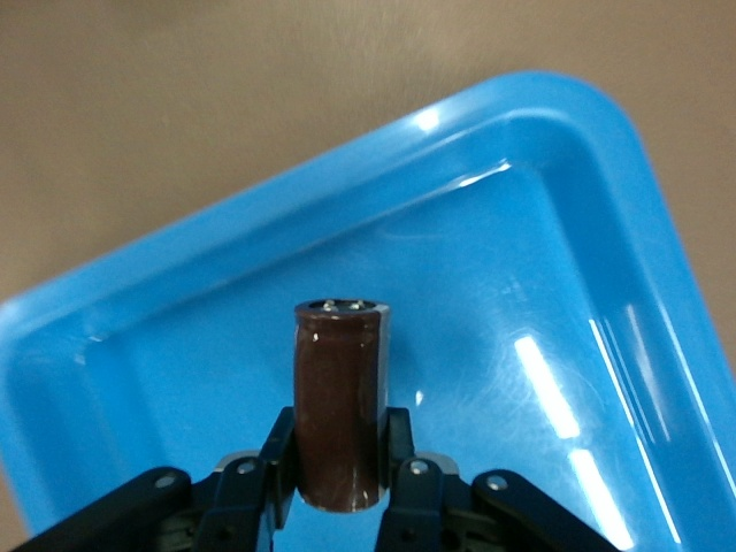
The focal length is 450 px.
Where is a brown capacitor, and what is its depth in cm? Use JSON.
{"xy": [340, 355], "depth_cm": 12.4}
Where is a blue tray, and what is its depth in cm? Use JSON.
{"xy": [499, 213], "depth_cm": 17.2}
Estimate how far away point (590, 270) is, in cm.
16.2
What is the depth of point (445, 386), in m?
0.179
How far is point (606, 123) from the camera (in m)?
0.136
